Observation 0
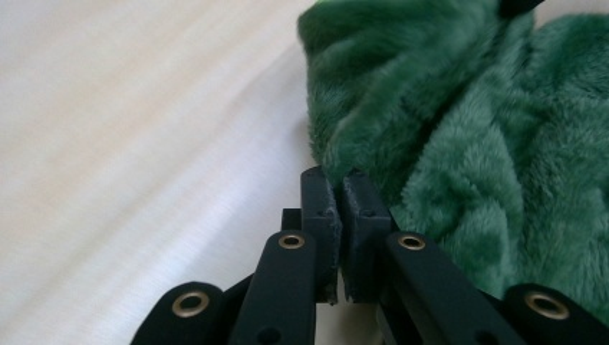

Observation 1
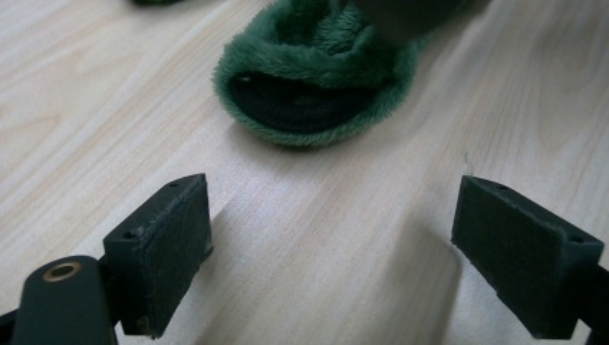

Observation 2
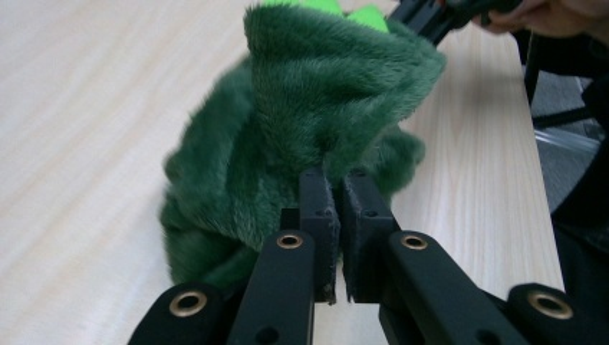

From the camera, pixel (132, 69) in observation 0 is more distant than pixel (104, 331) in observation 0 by 0.056 meters.
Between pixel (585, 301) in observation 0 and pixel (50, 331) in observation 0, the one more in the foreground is pixel (585, 301) in observation 0.
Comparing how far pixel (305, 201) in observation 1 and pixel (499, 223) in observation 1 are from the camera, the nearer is pixel (499, 223) in observation 1.
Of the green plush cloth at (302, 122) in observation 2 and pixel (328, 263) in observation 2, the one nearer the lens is pixel (328, 263) in observation 2.
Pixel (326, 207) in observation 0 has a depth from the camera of 0.085 meters.
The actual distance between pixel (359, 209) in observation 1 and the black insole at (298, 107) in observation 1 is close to 0.042 meters.
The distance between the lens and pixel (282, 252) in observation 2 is 0.068 meters.
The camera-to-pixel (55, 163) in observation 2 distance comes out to 0.191 meters.
